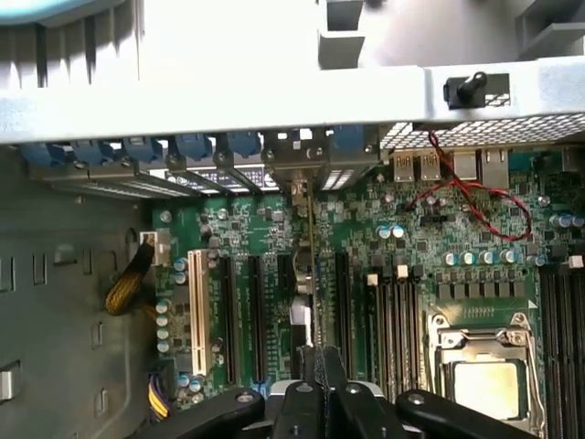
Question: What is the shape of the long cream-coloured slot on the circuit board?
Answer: The cream-coloured slot is a long, narrow rectangle.

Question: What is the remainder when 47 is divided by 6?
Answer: The remainder is 5.

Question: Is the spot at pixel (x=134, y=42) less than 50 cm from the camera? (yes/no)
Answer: Yes.

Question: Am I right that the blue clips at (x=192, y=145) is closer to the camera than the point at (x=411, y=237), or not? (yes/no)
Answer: Yes.

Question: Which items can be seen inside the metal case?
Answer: A green circuit board, expansion slots, memory slots, a processor socket, capacitors and wires.

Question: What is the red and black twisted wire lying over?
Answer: The twisted wire is lying over the green circuit board.

